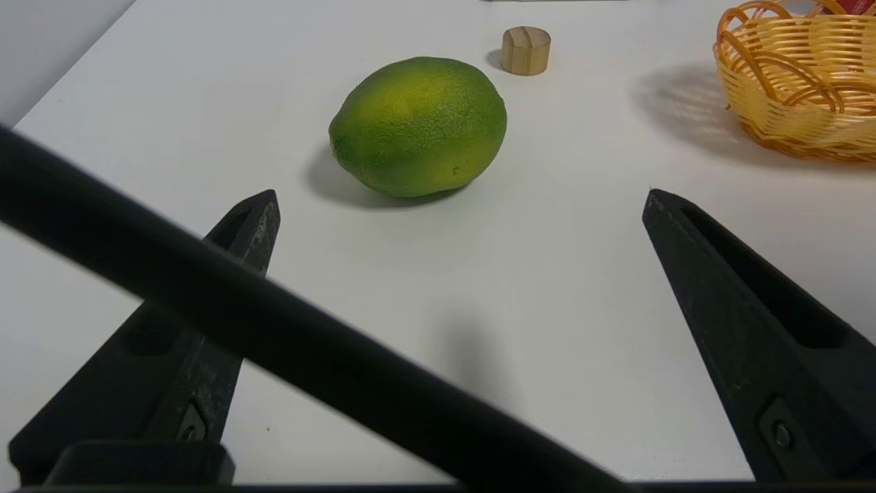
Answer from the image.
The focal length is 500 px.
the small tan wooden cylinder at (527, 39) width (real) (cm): 3.0
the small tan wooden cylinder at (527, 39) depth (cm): 32.7
